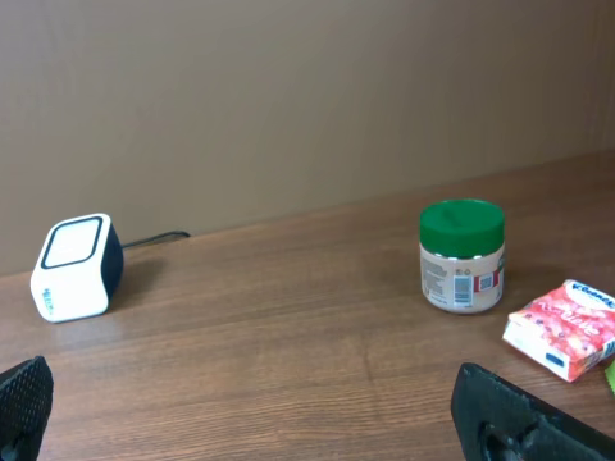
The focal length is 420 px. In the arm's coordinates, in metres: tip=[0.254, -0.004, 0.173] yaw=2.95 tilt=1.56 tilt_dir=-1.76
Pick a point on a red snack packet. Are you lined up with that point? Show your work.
Red snack packet: at (573, 327)
Going straight down, the gripper lands: below the image
Offset right in the image ≈ 0.195 m
Offset up in the image ≈ 0.164 m
Image right, in the arm's axes = (cos(yaw), sin(yaw)) = (cos(2.95), sin(2.95)) = (-0.982, 0.190)
Image up, in the arm's axes = (-sin(yaw), cos(yaw)) = (-0.190, -0.982)
Move = offset right × image right + offset up × image up = 0.195 × (-0.982, 0.190) + 0.164 × (-0.190, -0.982) = (-0.223, -0.124) m
Goal = tip + move = (0.254, -0.004) + (-0.223, -0.124) = (0.031, -0.128) m
Distance to move = √((-0.223)² + (-0.124)²) = 0.255 m
Lined up (within 0.02 m)? 0.255 ≥ 0.02, so no
